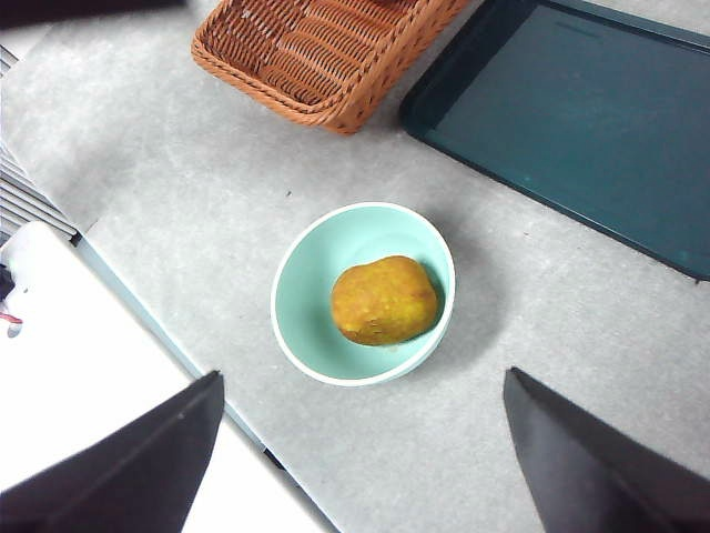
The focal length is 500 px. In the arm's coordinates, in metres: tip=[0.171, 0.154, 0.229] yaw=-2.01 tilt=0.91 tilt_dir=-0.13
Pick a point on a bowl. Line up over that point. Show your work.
Bowl: pixel (305, 283)
Going straight down, the gripper lands at: (486, 469)
Error right in the image ~ -0.107 m
Error up in the image ~ 0.119 m
Image right, in the arm's axes = (cos(yaw), sin(yaw)) = (cos(-2.01), sin(-2.01)) = (-0.425, -0.905)
Image up, in the arm's axes = (-sin(yaw), cos(yaw)) = (0.905, -0.425)
Move = error right * image right + error up * image up = -0.107 * (-0.425, -0.905) + 0.119 * (0.905, -0.425) = (0.153, 0.046) m
Target = tip + move = (0.171, 0.154) + (0.153, 0.046) = (0.324, 0.200) m
Length of the move = sqrt(0.153**2 + 0.046**2) = 0.160 m
Already lined up (within 0.02 m)? 0.160 >= 0.02, so no
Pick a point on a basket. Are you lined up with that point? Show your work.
Basket: pixel (323, 50)
Going straight down, the gripper lands at: (486, 469)
Error right in the image ~ -0.106 m
Error up in the image ~ 0.358 m
Image right, in the arm's axes = (cos(yaw), sin(yaw)) = (cos(-2.01), sin(-2.01)) = (-0.425, -0.905)
Image up, in the arm's axes = (-sin(yaw), cos(yaw)) = (0.905, -0.425)
Move = error right * image right + error up * image up = -0.106 * (-0.425, -0.905) + 0.358 * (0.905, -0.425) = (0.369, -0.056) m
Target = tip + move = (0.171, 0.154) + (0.369, -0.056) = (0.540, 0.098) m
Length of the move = sqrt(0.369**2 + (-0.056)**2) = 0.373 m
Lined up (within 0.02 m)? 0.373 >= 0.02, so no
